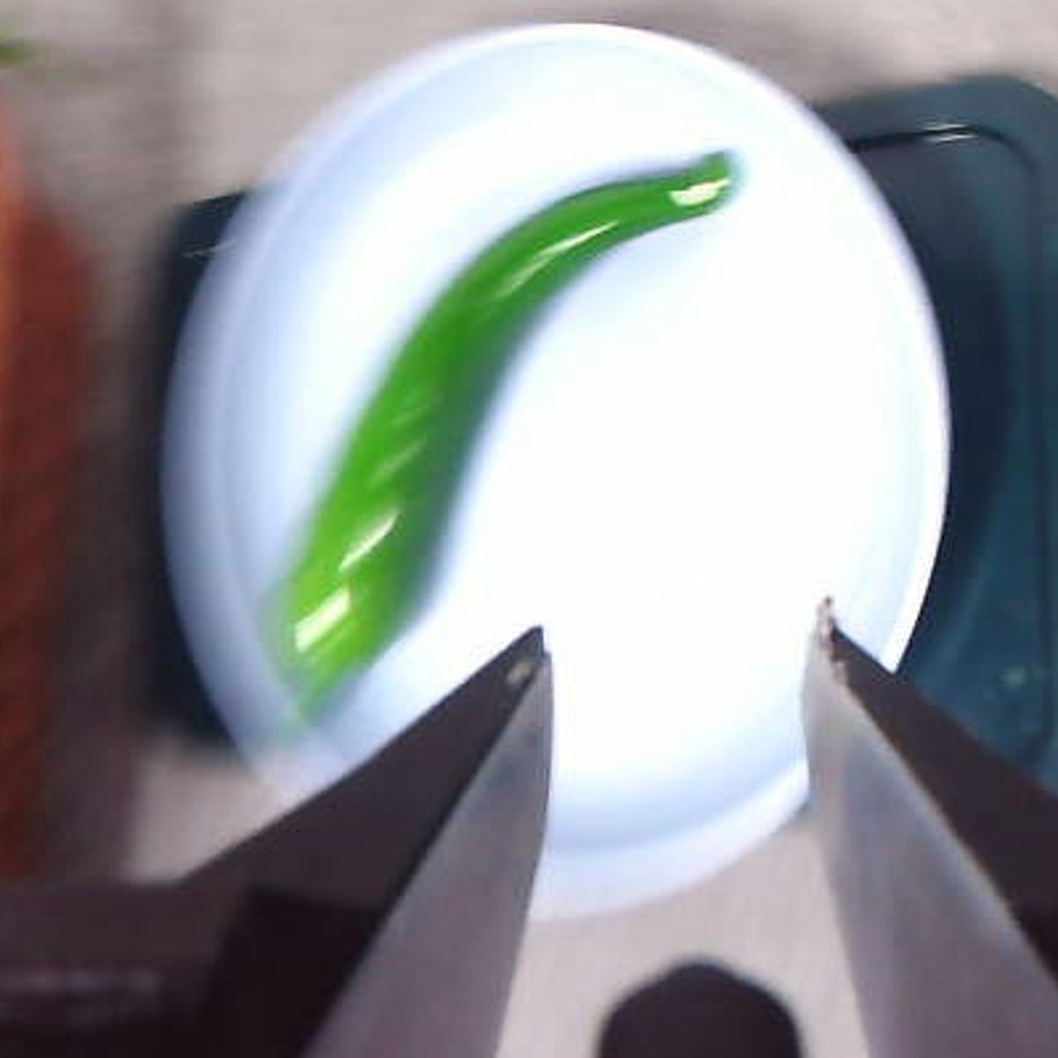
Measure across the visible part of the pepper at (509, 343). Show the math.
Physical size ≈ 14.7 cm
Endpoints: (276, 654), (636, 175)
Apparent size = √((636 - 276)² + (654 - 175)²) = 599 px
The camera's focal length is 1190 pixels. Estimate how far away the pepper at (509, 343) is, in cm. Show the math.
Depth = focal length × physical size / apparent size = 1190 × 14.7 / 599 = 29.2 cm
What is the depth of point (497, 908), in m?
0.104
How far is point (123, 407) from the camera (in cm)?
36.7
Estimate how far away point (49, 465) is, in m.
0.350
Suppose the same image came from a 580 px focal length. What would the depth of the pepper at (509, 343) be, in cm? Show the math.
Depth = focal length × physical size / apparent size = 580 × 14.7 / 599 = 14.2 cm
